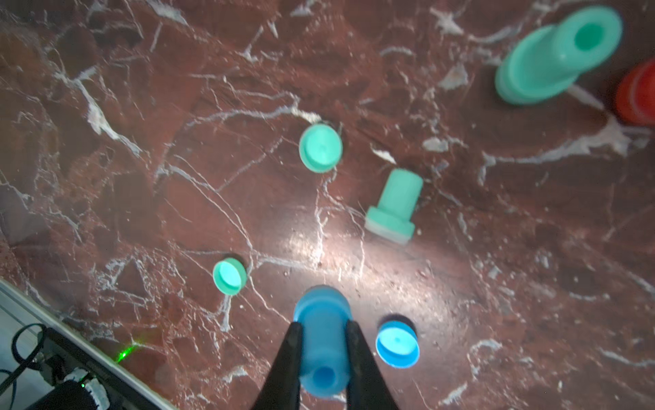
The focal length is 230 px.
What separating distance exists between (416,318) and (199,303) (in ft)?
0.598

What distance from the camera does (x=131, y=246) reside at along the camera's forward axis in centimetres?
22.0

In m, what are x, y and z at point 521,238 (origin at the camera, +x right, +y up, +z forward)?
(0.107, -0.019, 0.123)

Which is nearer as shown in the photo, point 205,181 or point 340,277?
point 340,277

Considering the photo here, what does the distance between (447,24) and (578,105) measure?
71 millimetres

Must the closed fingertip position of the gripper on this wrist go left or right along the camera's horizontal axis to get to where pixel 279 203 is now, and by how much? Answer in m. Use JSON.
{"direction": "left", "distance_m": 0.031}

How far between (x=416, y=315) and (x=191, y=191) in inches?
7.36

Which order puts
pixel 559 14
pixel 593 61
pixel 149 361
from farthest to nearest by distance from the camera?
pixel 149 361 → pixel 559 14 → pixel 593 61

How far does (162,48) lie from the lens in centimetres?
17.0

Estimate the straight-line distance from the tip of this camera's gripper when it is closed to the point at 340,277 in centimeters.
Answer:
6.5

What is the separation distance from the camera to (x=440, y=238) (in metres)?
0.135

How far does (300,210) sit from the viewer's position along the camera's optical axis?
16.0 cm

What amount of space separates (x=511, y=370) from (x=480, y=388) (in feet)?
0.072

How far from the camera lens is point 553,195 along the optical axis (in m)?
0.116

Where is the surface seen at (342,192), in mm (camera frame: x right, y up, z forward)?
(13, 5, 148)

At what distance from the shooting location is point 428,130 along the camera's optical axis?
0.127 meters

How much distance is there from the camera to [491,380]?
0.463 feet

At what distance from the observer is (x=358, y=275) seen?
0.155 m

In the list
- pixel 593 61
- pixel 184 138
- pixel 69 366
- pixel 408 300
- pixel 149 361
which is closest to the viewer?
pixel 593 61

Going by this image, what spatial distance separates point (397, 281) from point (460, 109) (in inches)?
3.95

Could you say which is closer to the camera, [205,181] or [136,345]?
[205,181]

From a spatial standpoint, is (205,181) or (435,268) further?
(205,181)

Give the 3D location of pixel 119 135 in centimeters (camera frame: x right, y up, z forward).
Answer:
(-17.6, 5.3, 19.9)

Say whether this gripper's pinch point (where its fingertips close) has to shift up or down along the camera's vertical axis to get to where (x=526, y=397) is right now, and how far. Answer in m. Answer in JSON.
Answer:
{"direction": "down", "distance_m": 0.058}

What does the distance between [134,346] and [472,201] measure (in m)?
0.343

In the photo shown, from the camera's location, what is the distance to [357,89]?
0.134m

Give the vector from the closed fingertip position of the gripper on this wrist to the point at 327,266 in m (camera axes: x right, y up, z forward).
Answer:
(0.003, 0.008, 0.066)
